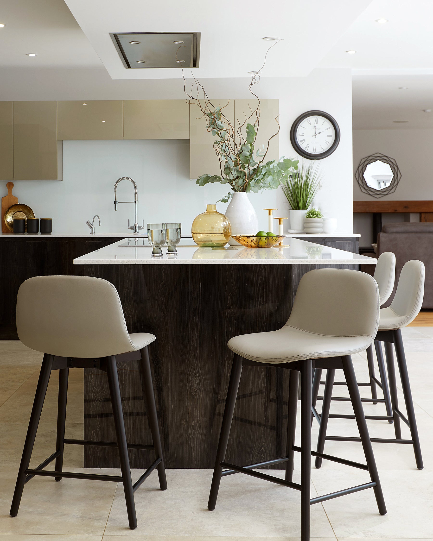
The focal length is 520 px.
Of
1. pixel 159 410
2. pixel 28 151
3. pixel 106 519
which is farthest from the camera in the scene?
pixel 28 151

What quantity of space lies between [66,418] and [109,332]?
133cm

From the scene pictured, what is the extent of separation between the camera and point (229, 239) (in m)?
2.93

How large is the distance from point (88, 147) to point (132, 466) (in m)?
4.15

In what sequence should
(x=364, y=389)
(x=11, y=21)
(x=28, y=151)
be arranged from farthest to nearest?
1. (x=28, y=151)
2. (x=11, y=21)
3. (x=364, y=389)

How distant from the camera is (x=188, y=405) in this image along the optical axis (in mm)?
2271

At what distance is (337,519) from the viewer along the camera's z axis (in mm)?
1887

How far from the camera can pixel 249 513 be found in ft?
6.33

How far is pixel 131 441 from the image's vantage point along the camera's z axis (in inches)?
89.9

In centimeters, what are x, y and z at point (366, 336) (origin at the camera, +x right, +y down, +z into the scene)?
(54, 24, 189)

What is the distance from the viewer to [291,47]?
400 cm

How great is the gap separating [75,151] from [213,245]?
3.49m

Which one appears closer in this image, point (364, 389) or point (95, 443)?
point (95, 443)

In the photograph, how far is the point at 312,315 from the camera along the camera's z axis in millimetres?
2053

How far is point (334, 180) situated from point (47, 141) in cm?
305

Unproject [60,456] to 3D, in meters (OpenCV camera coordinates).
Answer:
(-0.66, 0.78, 2.20)

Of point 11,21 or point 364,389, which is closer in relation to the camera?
point 364,389

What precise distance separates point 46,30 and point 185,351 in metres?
3.51

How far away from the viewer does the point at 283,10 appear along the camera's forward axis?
329cm

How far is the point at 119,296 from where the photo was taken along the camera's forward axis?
2.24 metres

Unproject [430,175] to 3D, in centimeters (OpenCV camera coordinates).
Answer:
(413, -183, 1005)

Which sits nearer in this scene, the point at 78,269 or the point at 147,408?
the point at 147,408

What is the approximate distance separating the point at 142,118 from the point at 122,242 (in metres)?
2.53
